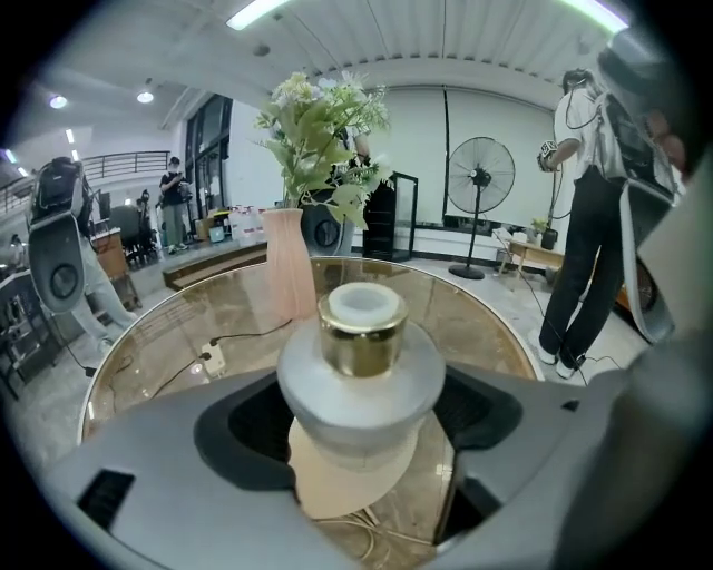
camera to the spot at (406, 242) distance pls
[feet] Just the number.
7.2
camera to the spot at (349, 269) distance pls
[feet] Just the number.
1.5
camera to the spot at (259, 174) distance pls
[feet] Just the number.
8.3
